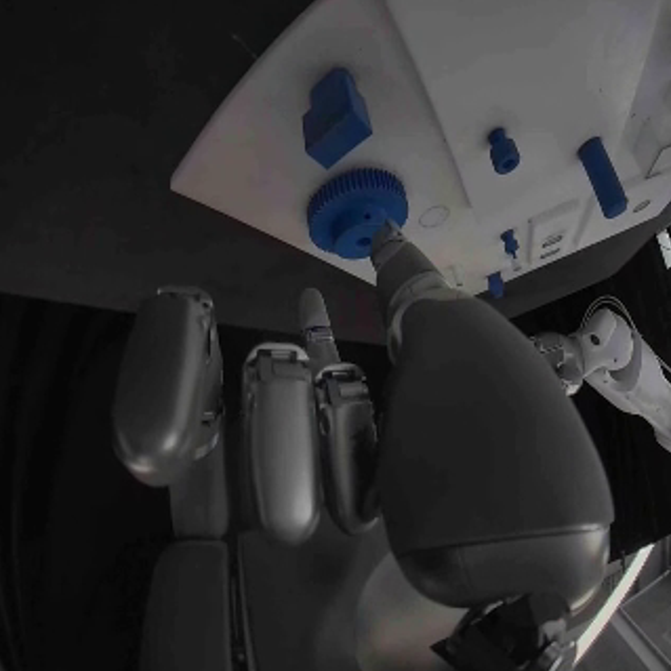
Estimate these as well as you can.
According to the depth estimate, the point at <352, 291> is 290 mm from the camera.
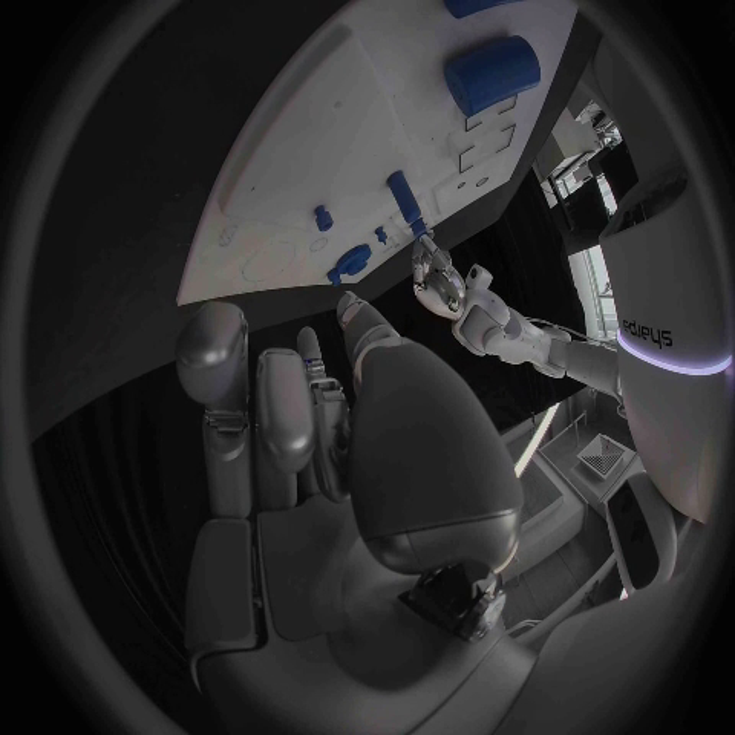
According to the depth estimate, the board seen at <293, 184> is 108 mm from the camera.
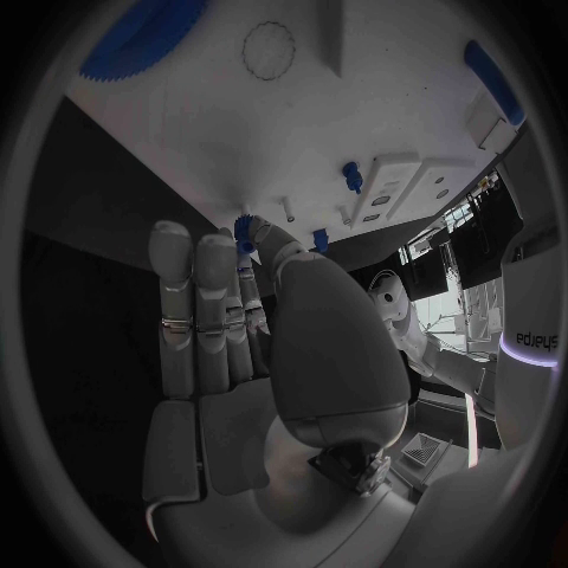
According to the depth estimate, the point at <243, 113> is 63 mm from the camera.
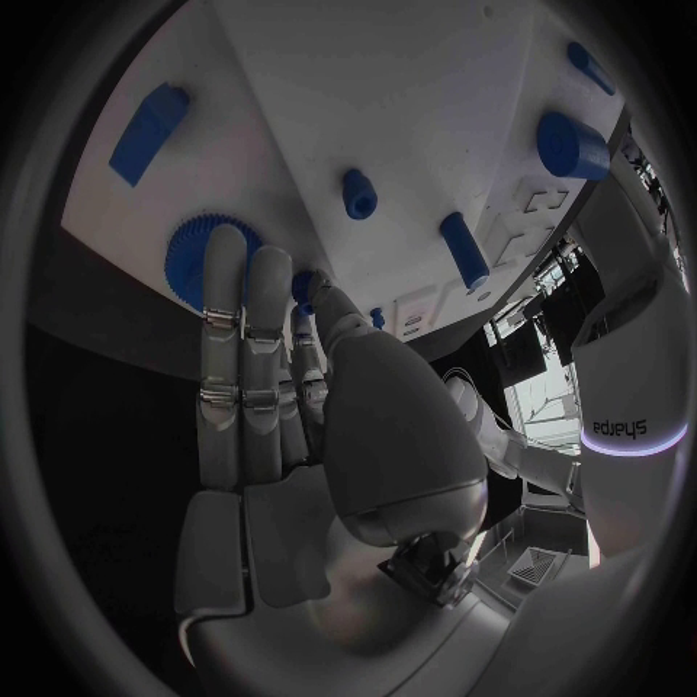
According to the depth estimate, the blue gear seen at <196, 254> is 77 mm from the camera.
